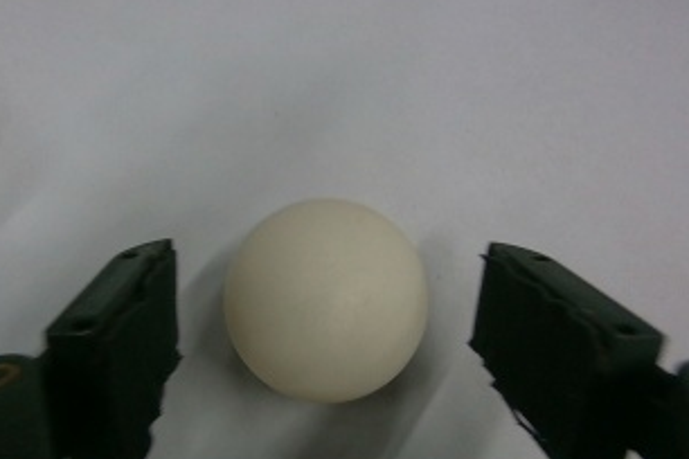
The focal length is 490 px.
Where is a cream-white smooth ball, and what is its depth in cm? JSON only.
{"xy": [325, 286], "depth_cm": 8.2}
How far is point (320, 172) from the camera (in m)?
0.131
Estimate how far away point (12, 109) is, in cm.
13.2
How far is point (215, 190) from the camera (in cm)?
12.7
